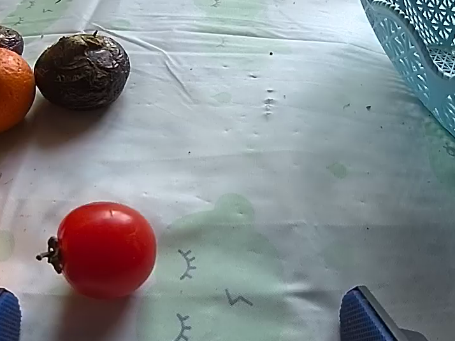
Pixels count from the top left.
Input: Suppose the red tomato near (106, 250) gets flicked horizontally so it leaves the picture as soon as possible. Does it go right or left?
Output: Left.
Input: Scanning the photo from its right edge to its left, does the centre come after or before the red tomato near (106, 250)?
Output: Before.
